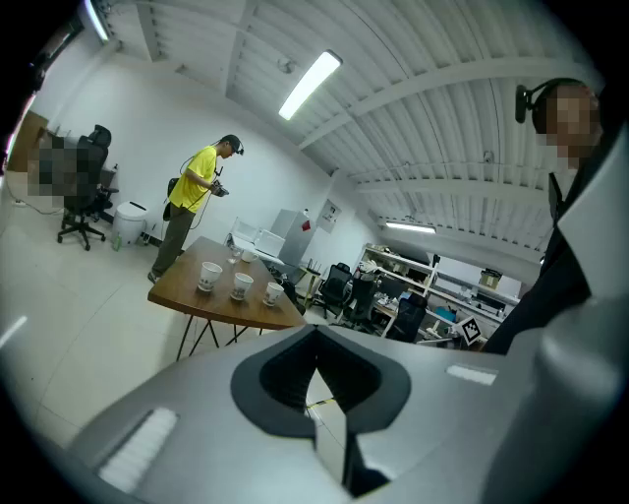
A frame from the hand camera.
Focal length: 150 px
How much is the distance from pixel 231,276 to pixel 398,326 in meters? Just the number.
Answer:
2.21
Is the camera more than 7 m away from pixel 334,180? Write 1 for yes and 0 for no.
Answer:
0
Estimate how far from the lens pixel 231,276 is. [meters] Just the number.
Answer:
0.71
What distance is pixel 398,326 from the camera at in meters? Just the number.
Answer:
1.83
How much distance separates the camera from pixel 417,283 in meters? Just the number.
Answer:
2.72
